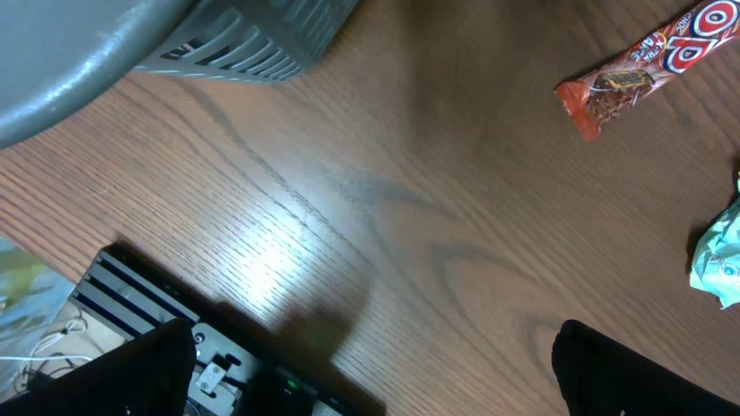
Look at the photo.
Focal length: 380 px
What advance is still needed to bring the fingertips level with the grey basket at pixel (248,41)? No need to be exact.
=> approx. 3 in
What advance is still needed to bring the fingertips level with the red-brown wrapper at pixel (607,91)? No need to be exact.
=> approx. 10 in
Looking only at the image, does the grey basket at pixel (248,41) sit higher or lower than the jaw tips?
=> higher
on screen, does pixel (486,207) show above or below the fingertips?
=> above
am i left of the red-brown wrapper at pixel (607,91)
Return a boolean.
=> true
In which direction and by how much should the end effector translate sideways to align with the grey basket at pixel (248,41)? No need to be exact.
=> 2 in left
